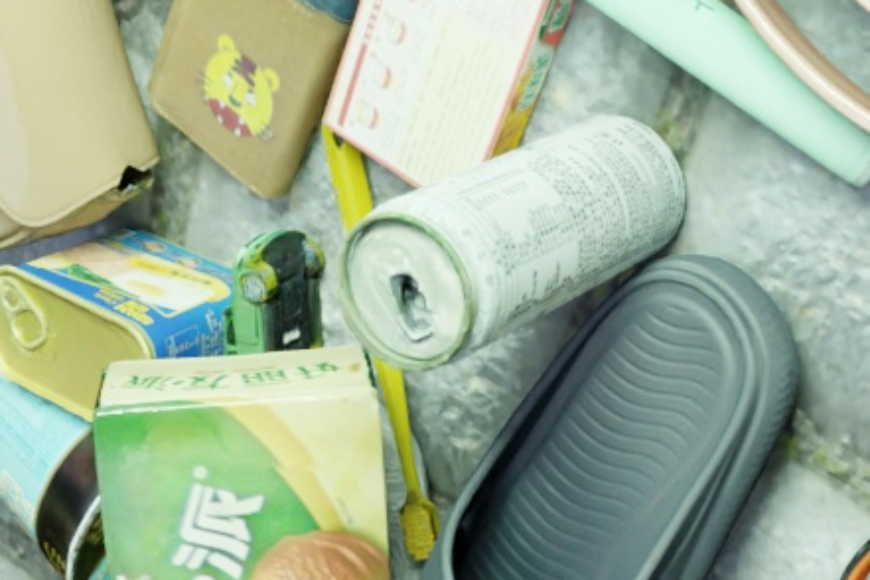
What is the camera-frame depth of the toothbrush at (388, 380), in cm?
76.4
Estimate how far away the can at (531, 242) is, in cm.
64.0
